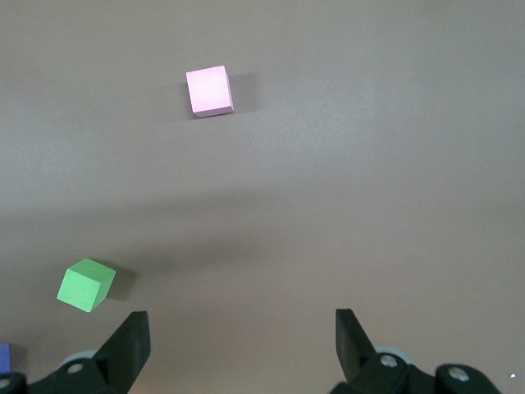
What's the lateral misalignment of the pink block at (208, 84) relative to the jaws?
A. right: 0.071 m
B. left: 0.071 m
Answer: B. left: 0.071 m
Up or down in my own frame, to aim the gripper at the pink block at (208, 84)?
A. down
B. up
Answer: B. up
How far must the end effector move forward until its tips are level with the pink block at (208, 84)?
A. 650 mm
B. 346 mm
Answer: B. 346 mm
